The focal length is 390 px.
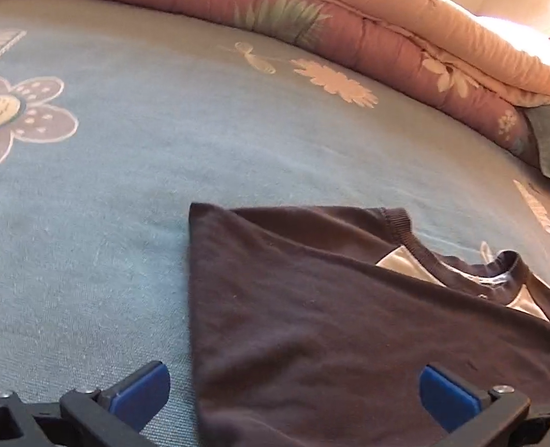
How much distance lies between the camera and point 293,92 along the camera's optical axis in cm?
48.4

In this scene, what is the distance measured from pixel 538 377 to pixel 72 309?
0.349m

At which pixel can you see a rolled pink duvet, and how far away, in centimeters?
[300, 13], 63.9 centimeters

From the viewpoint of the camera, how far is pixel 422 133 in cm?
56.9

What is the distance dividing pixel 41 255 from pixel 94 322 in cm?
5.6

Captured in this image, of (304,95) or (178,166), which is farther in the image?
(304,95)

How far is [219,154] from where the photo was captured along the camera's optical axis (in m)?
0.319

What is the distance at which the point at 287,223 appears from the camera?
0.266 metres

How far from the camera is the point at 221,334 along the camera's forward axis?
0.620 ft

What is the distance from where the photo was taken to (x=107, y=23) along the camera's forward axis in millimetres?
495

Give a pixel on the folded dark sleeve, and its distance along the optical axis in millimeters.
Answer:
(352, 329), 222 millimeters

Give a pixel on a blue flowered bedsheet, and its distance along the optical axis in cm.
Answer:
(41, 236), 20.2 cm

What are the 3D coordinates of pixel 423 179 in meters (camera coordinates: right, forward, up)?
(0.177, 0.440, 0.056)

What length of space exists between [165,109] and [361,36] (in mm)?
479

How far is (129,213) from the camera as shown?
0.240m

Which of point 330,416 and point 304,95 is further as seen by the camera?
point 304,95

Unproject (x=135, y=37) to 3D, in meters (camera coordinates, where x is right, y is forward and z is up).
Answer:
(-0.195, 0.475, 0.266)

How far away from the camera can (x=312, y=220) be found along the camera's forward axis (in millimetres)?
277

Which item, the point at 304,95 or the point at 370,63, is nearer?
the point at 304,95

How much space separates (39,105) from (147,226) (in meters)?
0.185
